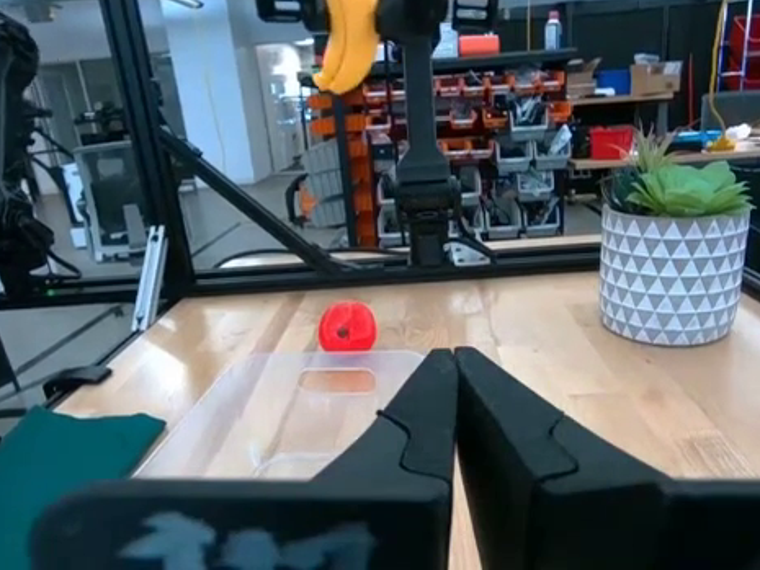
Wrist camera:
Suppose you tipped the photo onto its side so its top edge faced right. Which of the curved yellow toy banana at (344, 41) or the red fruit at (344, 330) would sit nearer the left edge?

The red fruit

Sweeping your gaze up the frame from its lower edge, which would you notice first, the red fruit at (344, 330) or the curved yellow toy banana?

The red fruit

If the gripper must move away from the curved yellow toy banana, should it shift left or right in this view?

Right

